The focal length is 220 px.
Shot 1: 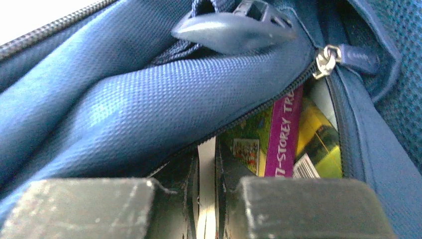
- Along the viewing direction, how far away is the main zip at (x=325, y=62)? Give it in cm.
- That's 12.4 centimetres.
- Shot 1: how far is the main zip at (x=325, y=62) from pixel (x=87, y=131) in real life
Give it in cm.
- The distance is about 12.8 centimetres.
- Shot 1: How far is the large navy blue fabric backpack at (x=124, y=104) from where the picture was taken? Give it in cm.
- About 8.1 centimetres.
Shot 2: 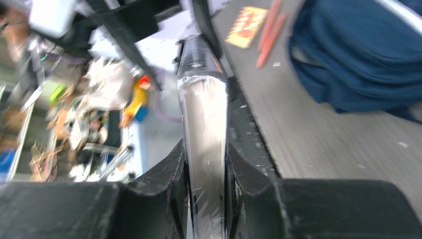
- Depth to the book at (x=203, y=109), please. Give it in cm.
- I'd say 8.9 centimetres.
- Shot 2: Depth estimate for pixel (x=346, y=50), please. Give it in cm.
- Somewhere near 32.1 centimetres.
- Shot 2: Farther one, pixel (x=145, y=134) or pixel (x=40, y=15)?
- Looks like pixel (x=145, y=134).
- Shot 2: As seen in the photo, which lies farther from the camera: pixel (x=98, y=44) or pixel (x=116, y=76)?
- Pixel (x=116, y=76) is the more distant one.
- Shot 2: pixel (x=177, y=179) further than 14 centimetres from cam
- No
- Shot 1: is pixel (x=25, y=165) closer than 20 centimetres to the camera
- Yes
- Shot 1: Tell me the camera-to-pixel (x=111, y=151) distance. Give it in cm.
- 7.7 centimetres from the camera.
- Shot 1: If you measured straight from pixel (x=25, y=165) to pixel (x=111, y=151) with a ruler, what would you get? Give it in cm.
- I get 4.0 centimetres.
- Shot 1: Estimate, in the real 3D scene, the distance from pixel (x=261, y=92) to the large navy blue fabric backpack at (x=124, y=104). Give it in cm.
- About 6.1 centimetres, straight-line.
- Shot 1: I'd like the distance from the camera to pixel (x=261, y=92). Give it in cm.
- 10.3 centimetres.
